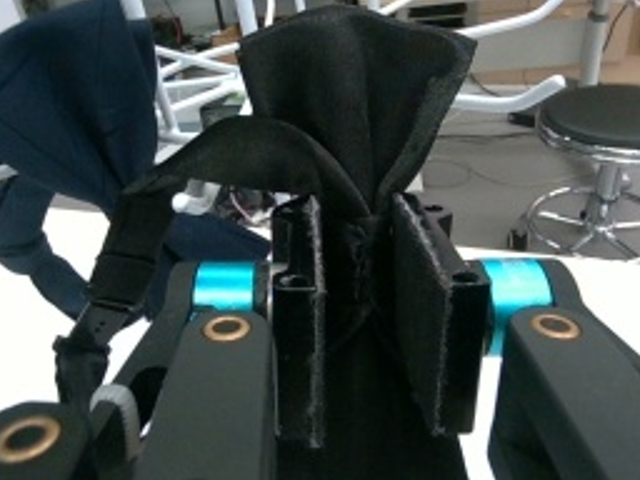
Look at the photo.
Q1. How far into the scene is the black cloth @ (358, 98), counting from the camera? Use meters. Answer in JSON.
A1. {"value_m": 0.102}

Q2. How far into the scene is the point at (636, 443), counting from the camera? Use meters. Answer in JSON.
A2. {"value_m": 0.053}

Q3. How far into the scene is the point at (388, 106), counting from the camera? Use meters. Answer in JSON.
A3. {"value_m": 0.106}

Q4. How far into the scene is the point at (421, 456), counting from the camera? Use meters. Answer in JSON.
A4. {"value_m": 0.097}

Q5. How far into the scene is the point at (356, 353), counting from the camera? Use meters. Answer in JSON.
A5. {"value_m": 0.100}

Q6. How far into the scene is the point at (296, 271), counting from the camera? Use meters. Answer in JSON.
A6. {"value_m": 0.084}

